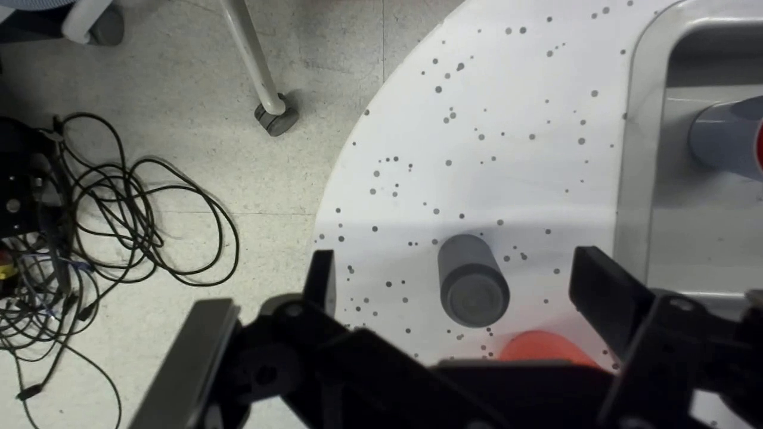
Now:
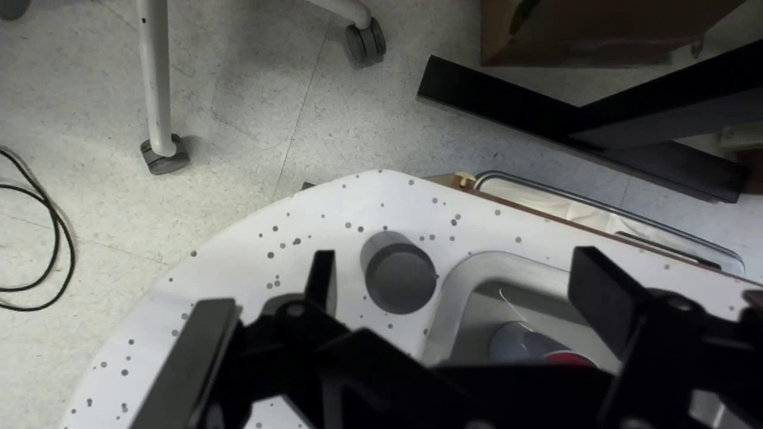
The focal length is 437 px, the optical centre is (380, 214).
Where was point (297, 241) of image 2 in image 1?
[460, 66]
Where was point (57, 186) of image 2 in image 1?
[202, 175]
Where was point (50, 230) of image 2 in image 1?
[210, 213]
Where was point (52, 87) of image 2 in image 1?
[167, 90]
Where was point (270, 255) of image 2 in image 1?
[438, 89]
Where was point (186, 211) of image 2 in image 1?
[310, 162]
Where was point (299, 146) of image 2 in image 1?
[391, 64]
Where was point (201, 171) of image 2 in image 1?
[311, 121]
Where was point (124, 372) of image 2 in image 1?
[342, 238]
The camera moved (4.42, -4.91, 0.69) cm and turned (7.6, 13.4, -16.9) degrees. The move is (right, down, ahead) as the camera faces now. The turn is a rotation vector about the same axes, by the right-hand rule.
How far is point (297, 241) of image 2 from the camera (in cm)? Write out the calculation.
In image 1: (460, 66)
Lens distortion: small
Without the rotation = (460, 66) rotated by (-7.6, -13.4, 16.9) degrees = (386, 143)
Parallax in y = 143 - 241 = -98 px
Pixels from centre = 143 - 214 = -71 px
Depth = (focal length * move down - pixels from centre * move ahead) / parallax = (437 * (-4.91) - (-71) * 0.69) / (-98) = (-2145.67 - (-48.99)) / (-98) = -2096.68 / (-98) = 21.4 cm
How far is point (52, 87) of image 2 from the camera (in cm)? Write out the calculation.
In image 1: (167, 90)
Lens distortion: small
Without the rotation = (167, 90) rotated by (-7.6, -13.4, 16.9) degrees = (80, 59)
Parallax in x = 80 - 52 = 28 px
Pixels from centre = 80 - 380 = -300 px
Depth = (focal length * move right - pixels from centre * move ahead) / parallax = (437 * 4.42 - (-300) * 0.69) / 28 = (1931.54 - (-207)) / 28 = 2138.54 / 28 = 76.4 cm
